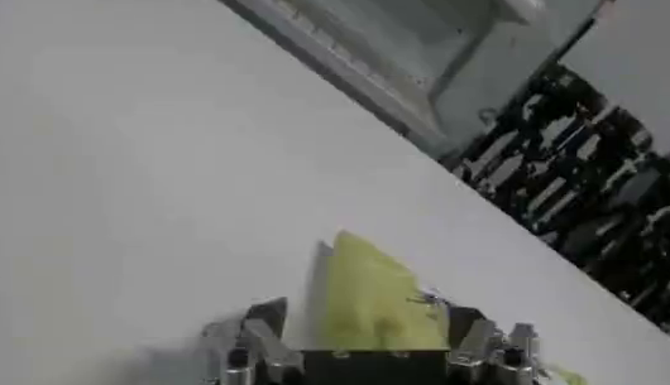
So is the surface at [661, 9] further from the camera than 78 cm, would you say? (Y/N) Y
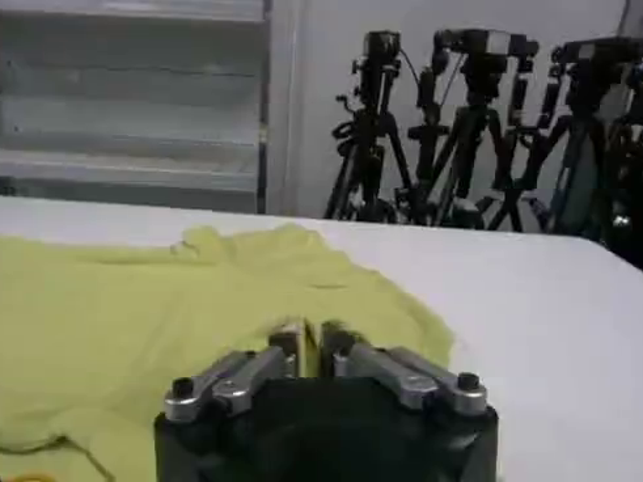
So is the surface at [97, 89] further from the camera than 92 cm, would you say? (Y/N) Y
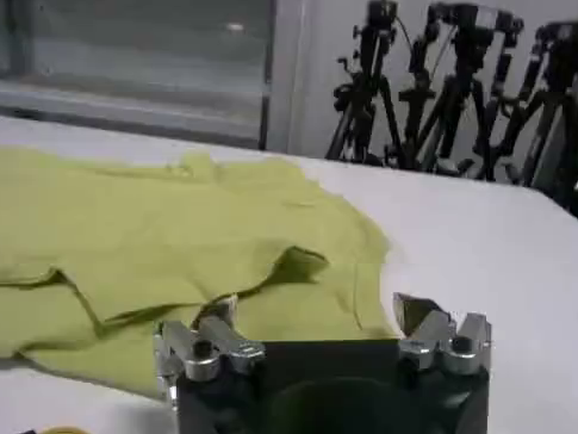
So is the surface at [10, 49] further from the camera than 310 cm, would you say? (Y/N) N
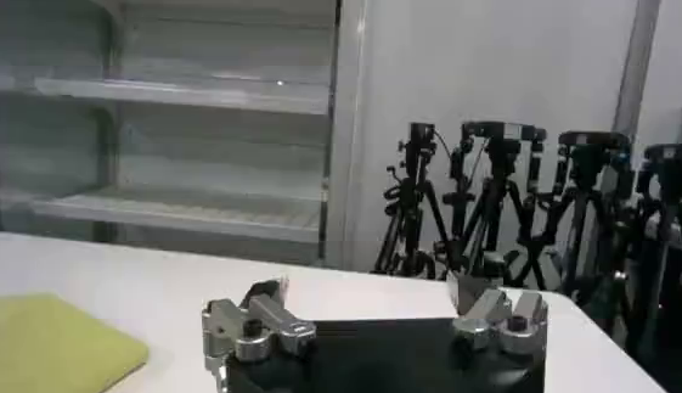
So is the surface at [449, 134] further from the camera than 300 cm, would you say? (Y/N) N
